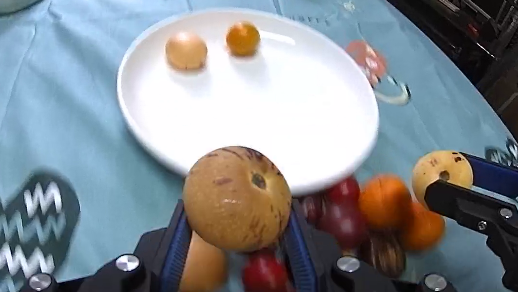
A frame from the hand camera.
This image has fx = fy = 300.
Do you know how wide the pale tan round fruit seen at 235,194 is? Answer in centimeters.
3.9 cm
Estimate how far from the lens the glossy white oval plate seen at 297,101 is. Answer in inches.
12.1 in
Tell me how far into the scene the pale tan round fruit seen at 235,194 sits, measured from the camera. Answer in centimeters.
9.8 cm
